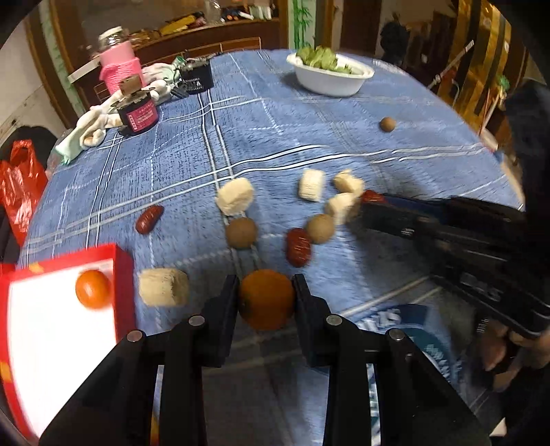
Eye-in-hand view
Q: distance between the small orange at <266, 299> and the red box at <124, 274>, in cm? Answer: 11.4 cm
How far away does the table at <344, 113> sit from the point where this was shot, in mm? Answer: About 259 mm from the camera.
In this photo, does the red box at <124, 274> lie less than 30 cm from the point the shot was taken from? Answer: yes
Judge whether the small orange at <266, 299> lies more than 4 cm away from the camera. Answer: yes
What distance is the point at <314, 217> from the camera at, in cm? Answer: About 15.2 cm.
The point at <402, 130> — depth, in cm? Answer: That's 24.5 cm.
